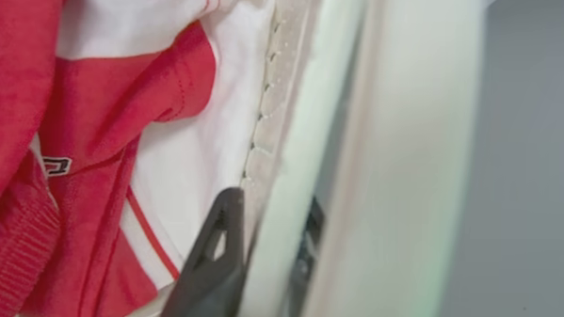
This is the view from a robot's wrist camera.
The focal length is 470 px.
(1) What's the camera depth reading for the spot at pixel (484,173)? Answer in a sentence.
Solution: Seen from the camera, the spot at pixel (484,173) lies at a depth of 0.45 metres.
(2) Is it more than 0.7 metres from the camera to the spot at pixel (535,73)? Reply YES or NO.
Solution: NO
(3) Estimate depth: the spot at pixel (45,9). Answer in a sentence.
Solution: Seen from the camera, the spot at pixel (45,9) lies at a depth of 0.18 metres.
(4) Guess how far the spot at pixel (17,198) is from the lens. Answer in a sentence.
Solution: The distance between the lens and the spot at pixel (17,198) is 0.20 metres.
